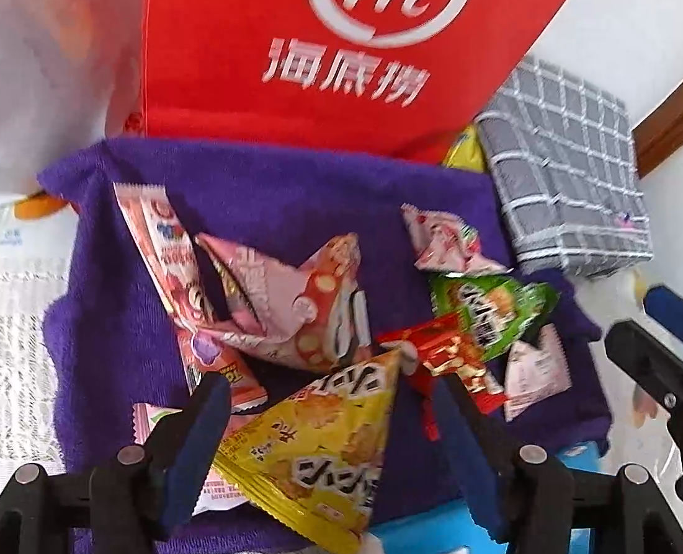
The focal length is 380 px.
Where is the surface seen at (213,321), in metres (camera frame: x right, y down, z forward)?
(-0.058, 0.020, 0.165)

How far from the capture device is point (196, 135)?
0.674ft

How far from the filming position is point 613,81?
36.7 cm

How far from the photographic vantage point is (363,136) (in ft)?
0.788

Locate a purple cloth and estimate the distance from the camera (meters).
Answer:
(276,186), 0.230 meters

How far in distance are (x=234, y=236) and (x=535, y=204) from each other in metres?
0.218

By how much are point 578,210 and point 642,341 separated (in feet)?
0.749

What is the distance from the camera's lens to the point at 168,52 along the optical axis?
15.2cm

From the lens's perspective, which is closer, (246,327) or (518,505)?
(518,505)

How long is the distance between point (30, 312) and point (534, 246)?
330 mm

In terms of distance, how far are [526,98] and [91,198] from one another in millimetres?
377

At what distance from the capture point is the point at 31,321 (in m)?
0.151

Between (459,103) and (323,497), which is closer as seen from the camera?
(323,497)

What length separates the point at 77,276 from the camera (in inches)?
5.62

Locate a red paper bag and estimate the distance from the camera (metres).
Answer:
(339,6), 0.151 metres

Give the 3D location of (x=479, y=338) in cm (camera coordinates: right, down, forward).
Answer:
(8.6, 3.8, 22.5)

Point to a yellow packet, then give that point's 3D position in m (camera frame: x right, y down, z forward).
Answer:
(320, 446), at (-0.007, 0.061, 0.128)

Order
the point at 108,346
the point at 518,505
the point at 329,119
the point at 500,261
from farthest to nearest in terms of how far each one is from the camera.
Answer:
the point at 500,261 > the point at 329,119 > the point at 108,346 > the point at 518,505

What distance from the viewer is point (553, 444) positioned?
0.199 m

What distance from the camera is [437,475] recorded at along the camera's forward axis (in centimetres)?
17.6
